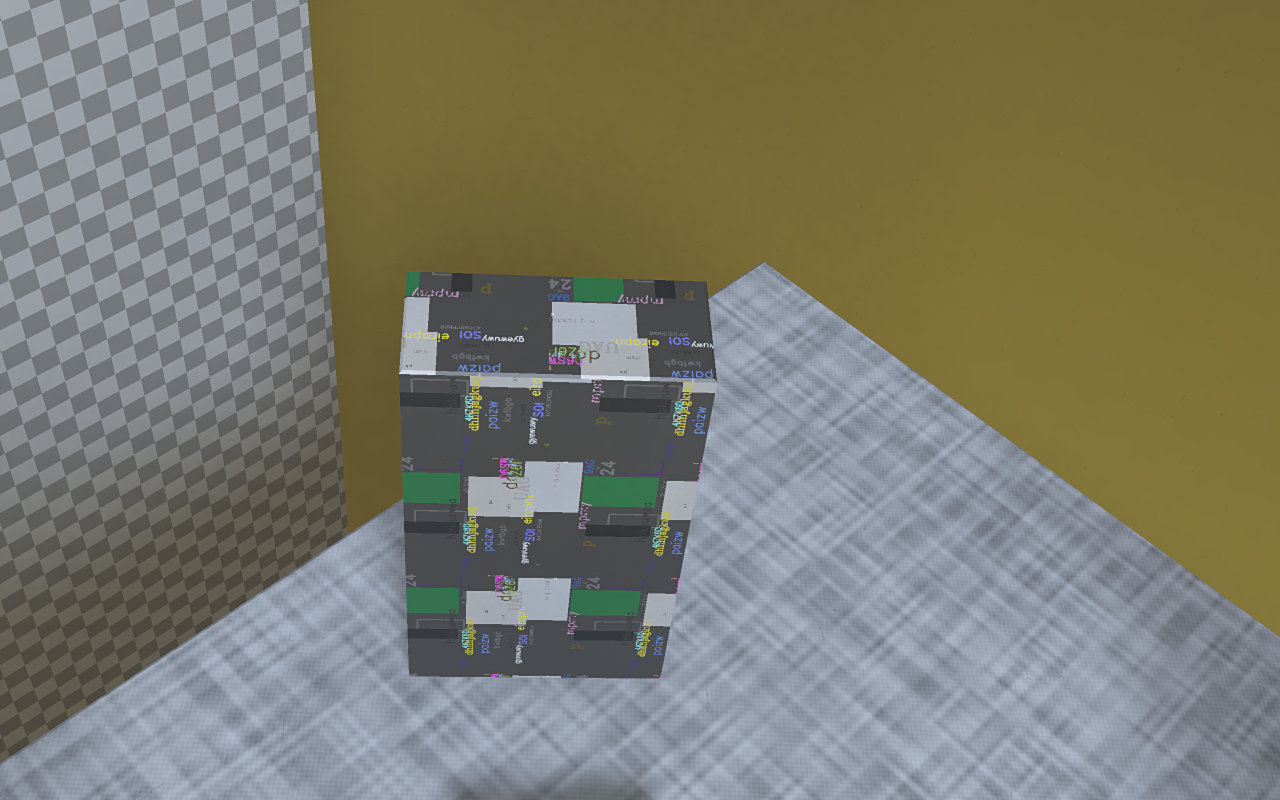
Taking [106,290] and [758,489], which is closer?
[758,489]

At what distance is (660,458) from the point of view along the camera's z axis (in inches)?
18.29

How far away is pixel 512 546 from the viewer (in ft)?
1.620

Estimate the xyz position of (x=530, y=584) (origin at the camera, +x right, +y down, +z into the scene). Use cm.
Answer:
(-3.6, 6.0, 51.0)

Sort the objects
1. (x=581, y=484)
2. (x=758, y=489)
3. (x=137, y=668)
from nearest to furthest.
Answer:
(x=581, y=484) → (x=758, y=489) → (x=137, y=668)

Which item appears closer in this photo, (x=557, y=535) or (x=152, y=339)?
(x=557, y=535)

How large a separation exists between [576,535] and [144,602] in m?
0.748

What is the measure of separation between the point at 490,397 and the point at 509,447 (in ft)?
0.074

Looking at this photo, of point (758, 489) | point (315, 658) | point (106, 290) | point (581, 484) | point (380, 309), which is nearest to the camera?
point (581, 484)

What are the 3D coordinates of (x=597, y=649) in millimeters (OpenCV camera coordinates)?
(-15, 86, 541)

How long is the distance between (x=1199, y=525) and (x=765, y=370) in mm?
1162

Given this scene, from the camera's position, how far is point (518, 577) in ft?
1.662

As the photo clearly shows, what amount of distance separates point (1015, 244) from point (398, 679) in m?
1.539

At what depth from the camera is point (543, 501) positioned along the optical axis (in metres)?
0.477

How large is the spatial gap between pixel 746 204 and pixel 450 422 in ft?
5.058

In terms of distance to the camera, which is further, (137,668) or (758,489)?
(137,668)

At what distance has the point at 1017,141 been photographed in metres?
2.094

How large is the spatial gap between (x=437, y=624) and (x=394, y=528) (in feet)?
0.248

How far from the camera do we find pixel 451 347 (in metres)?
0.439

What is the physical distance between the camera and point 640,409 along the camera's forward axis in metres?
0.447

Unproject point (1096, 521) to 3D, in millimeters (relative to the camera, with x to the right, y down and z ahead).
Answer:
(182, 48, 625)

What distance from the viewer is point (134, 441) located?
103.3 cm

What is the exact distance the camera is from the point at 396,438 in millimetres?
1655
